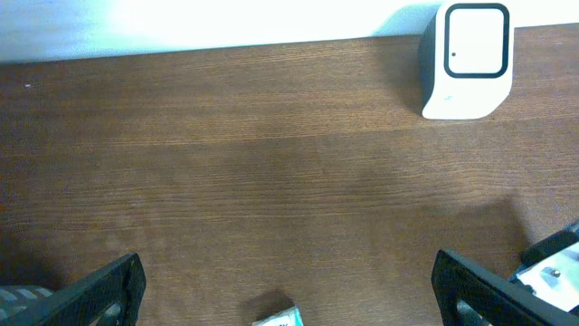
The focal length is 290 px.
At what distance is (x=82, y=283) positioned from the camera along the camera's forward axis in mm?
72

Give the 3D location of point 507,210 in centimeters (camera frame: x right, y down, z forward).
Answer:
(26.7, 5.8, 35.9)

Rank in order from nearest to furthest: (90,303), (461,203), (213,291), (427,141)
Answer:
(90,303) → (213,291) → (461,203) → (427,141)

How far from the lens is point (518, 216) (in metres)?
0.357

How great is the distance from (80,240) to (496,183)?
1.722 ft

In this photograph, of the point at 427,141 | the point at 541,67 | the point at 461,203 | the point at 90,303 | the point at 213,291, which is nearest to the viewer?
the point at 90,303

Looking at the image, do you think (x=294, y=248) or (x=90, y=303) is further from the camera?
(x=294, y=248)

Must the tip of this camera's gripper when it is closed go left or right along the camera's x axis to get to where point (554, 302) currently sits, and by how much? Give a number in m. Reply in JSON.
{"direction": "right", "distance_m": 0.195}

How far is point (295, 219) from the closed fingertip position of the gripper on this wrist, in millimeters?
268

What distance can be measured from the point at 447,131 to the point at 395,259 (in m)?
0.183

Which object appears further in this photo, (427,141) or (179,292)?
(427,141)

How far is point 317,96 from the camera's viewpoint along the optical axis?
1.342 feet

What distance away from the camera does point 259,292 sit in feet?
1.109

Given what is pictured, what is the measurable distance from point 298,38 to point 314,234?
0.280 metres

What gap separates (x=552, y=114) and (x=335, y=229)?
13.28 inches

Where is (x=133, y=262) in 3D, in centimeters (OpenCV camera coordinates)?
(-4.8, 3.0, 8.9)

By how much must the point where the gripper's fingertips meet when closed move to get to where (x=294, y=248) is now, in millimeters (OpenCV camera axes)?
(6, 68, 256)

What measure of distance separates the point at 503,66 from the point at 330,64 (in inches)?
8.26

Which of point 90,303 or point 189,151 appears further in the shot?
point 189,151

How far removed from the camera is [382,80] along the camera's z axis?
1.358ft

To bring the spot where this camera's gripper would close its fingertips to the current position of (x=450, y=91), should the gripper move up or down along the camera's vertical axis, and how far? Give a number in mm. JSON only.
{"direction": "up", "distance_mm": 118}

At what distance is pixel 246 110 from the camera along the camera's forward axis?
1.329 ft

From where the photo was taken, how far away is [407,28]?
1.384 ft

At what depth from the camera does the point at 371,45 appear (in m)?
0.430

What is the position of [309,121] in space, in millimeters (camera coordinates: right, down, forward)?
(26, -57, 398)

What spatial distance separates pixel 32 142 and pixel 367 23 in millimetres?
492

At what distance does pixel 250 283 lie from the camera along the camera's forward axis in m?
0.341
